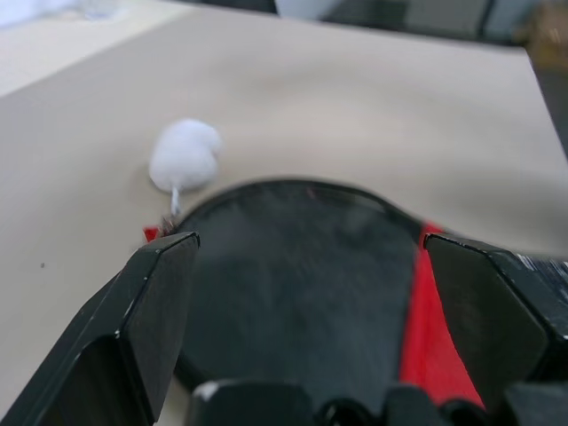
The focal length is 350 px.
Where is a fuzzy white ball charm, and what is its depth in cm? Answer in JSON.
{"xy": [188, 146], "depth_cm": 28.1}
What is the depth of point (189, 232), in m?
0.10
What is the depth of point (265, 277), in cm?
21.8
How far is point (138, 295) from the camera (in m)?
0.06
